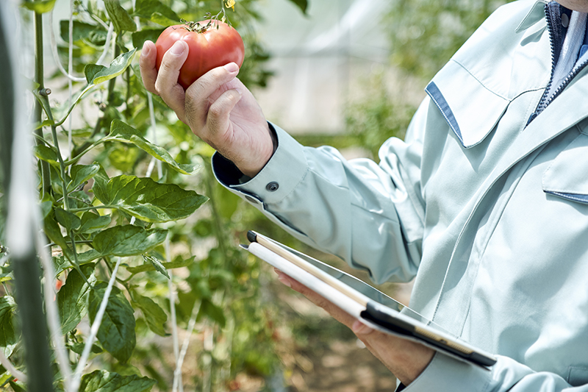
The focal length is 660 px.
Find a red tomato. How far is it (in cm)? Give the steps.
Position in the image: (202, 48)
Opposite edges: (157, 51), (242, 44)
Span in the image = sqrt((242 - 157)^2 + (51 - 44)^2) = 85 px
Real span: about 8.3 cm
Depth = focal length * real span / span in the image = 660 * 8.3 / 85 = 64.4 cm
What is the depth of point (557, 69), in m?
0.735
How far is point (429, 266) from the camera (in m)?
0.777
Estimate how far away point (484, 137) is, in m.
0.747
